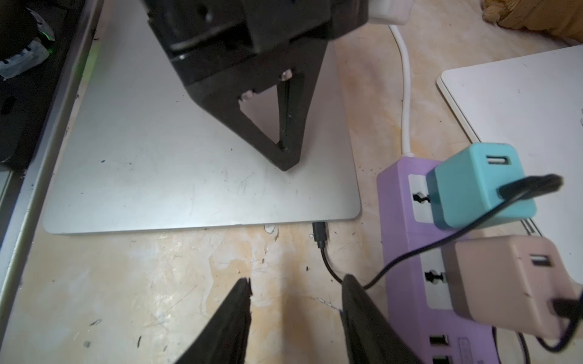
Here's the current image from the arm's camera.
vertical distance from gripper axis to the teal adapter seen at (473, 186) (end-effector frame)?
Answer:
Up by 3.3 cm
What forward advance puts the fingertips level with the black charger plug seen at (320, 233)?
Answer:
5.9 cm
Based on this wrist cam shot, is the purple power strip seen at (407, 246) left of where the TCP is now? Answer yes or no.
Answer:
No
how much further does the gripper need to advance to be level with the teal adapter seen at (473, 186)
Answer:
4.0 cm
whats the distance gripper tips -> the pink adapter seen at (504, 284)
Answer:
10.9 cm
How much do the fingers need to go left or right to get in line with the silver laptop seen at (189, 173)?
Answer:
Left by 7.8 cm
Need the left-right offset of the teal adapter seen at (473, 186) wrt the fingertips.
Answer:
Right by 10.2 cm
Looking down the gripper's axis, how far ahead of the tips is the silver laptop seen at (189, 173)?
Answer:
7.5 cm
